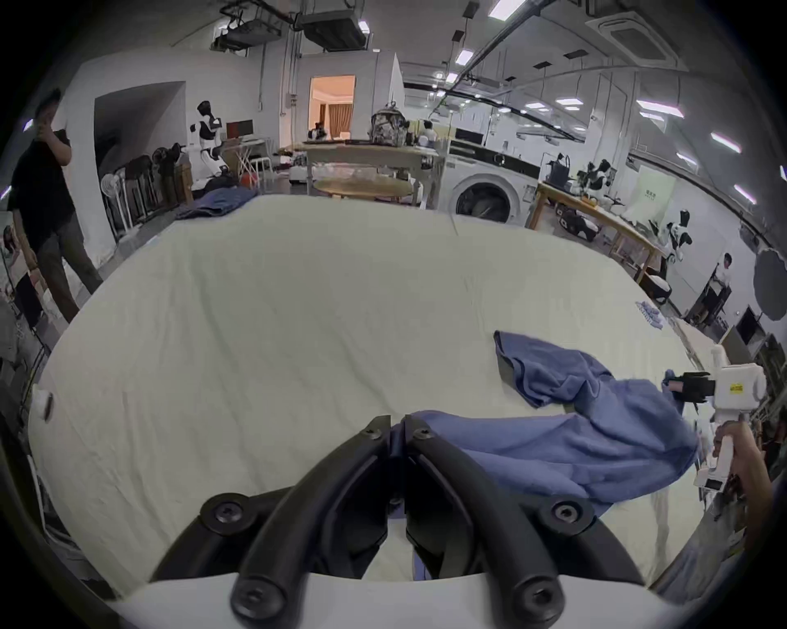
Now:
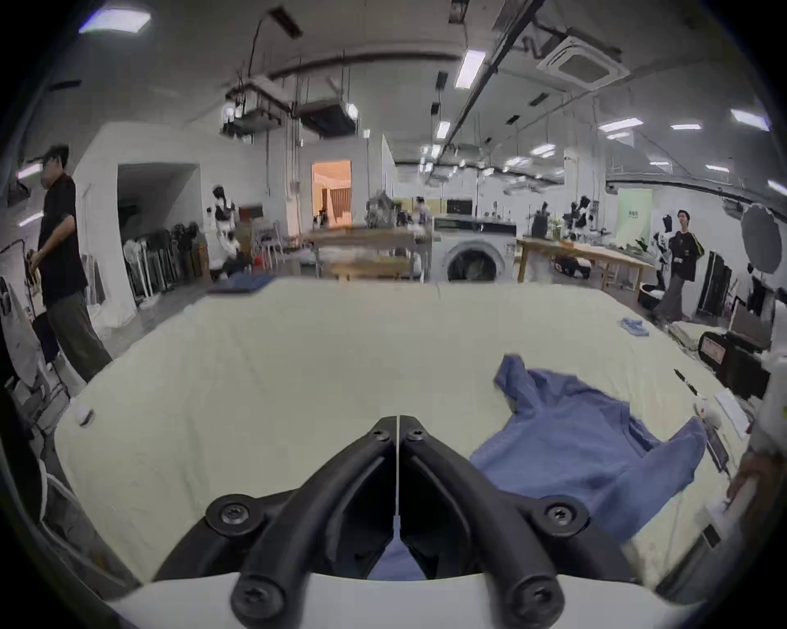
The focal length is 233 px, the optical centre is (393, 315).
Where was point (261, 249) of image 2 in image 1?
[249, 167]
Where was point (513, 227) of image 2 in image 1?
[536, 169]
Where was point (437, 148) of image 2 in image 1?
[453, 76]
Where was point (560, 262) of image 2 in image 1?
[566, 218]
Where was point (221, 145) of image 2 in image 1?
[212, 61]
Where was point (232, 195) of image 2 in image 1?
[220, 112]
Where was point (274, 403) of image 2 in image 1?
[240, 377]
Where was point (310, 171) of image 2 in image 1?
[308, 85]
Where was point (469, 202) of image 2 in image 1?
[479, 136]
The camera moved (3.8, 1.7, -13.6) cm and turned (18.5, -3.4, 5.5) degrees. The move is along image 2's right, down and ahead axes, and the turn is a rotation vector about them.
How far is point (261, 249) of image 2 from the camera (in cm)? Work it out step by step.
Same point in image 1: (249, 167)
Lens distortion: too large to triangulate
Estimated depth ≈ 389.4 cm
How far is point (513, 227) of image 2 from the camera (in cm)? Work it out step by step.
Same point in image 1: (536, 169)
Lens distortion: too large to triangulate
Estimated depth ≈ 136.6 cm
